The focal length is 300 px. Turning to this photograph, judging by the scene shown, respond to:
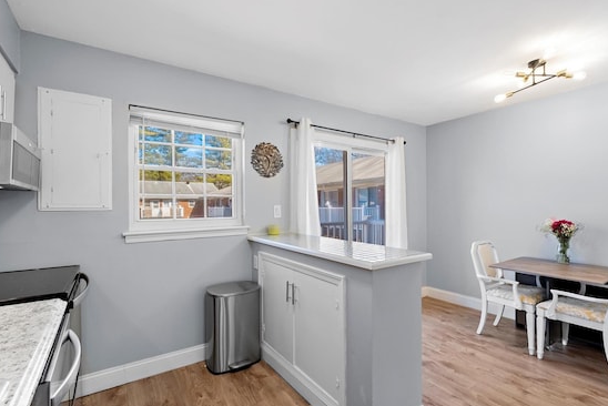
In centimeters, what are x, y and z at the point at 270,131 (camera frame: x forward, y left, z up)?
(306, 34, 72)

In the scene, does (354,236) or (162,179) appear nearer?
(162,179)

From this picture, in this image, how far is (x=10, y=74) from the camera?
6.27 feet

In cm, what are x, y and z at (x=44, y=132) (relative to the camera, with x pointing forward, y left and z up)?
(211, 178, 48)

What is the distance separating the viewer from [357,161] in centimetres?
392

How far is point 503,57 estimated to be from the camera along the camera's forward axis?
2398 mm

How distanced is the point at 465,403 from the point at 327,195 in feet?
7.72

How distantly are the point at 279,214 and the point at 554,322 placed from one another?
2914 mm

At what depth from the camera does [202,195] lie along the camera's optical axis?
280cm

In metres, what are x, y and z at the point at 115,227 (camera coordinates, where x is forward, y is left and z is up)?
(2.33, 1.44, -0.19)

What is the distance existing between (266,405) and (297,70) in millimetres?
2628

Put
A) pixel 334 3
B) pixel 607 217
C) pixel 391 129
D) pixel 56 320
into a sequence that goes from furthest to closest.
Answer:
pixel 391 129 → pixel 607 217 → pixel 334 3 → pixel 56 320

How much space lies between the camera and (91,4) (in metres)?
1.84

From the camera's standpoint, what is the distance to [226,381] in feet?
7.65

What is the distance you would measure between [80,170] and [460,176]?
13.7 feet

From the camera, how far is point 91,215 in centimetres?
225

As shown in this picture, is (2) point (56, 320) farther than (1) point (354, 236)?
No

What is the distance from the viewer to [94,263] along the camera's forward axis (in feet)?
7.39

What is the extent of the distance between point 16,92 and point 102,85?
497 mm

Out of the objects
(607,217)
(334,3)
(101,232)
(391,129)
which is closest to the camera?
(334,3)

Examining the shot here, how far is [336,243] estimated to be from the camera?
7.71 ft

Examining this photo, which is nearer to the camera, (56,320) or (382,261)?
(56,320)

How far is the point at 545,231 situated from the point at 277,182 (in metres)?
2.89
